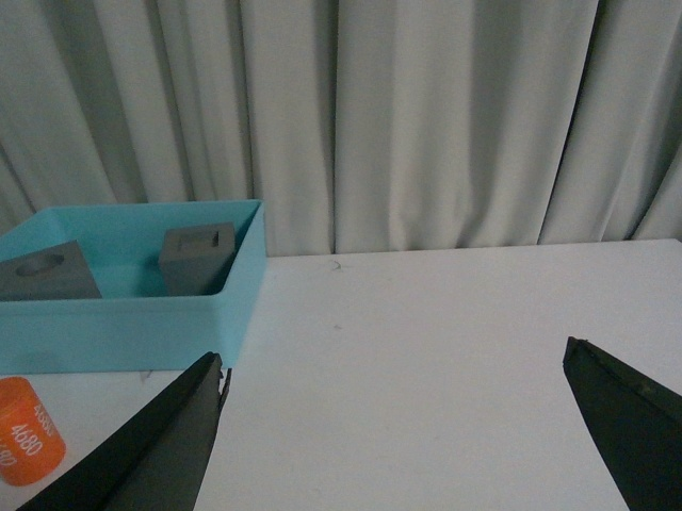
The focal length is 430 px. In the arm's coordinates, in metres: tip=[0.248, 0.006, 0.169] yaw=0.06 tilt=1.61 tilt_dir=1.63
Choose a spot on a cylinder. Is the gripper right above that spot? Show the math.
Cylinder: at (27, 443)
Where the gripper would land: below the picture
Error right in the picture ≈ -0.267 m
Error up in the picture ≈ 0.150 m
Picture right, in the arm's axes = (cos(yaw), sin(yaw)) = (cos(0.06), sin(0.06)) = (0.998, 0.060)
Picture up, in the arm's axes = (-sin(yaw), cos(yaw)) = (-0.060, 0.998)
Move = error right × picture right + error up × picture up = -0.267 × (0.998, 0.060) + 0.150 × (-0.060, 0.998) = (-0.275, 0.134) m
New position = tip + move = (0.248, 0.006) + (-0.275, 0.134) = (-0.027, 0.140) m
Length of the move = √((-0.275)² + 0.134²) = 0.306 m
Lined up (within 0.02 m)? 0.306 ≥ 0.02, so no
